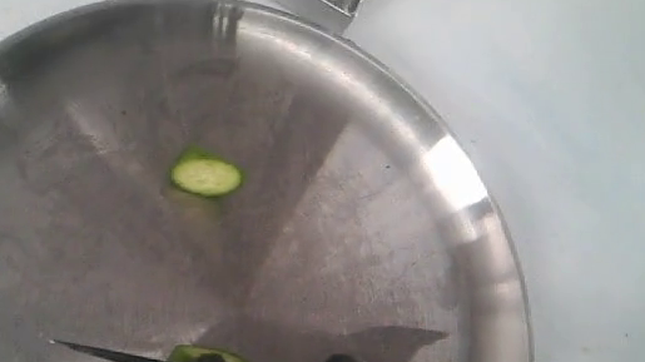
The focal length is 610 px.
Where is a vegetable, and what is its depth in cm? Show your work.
Pixel: (202, 174)
Edges: (176, 161), (234, 190)
Span in pixels = √((234 - 176)² + (190 - 161)²) = 65 px
Physical span ≈ 2.5 cm
Depth = focal length · physical span / span in pixels = 610 · 2.5 / 65 = 23.5 cm
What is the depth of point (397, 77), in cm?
29.2
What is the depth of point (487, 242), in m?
0.287
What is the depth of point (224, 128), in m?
0.257
